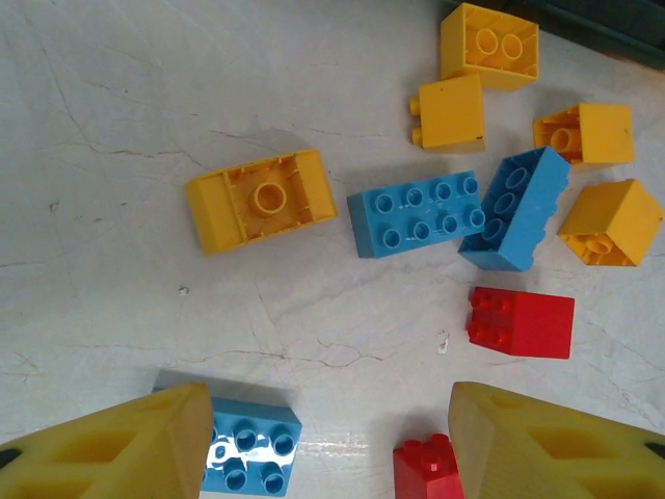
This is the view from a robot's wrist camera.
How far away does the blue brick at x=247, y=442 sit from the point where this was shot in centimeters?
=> About 16.7 centimeters.
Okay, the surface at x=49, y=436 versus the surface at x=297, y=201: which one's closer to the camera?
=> The surface at x=49, y=436.
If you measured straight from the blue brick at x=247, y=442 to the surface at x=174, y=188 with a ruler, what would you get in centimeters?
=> About 11.2 centimeters.
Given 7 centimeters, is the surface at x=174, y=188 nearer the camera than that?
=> No.
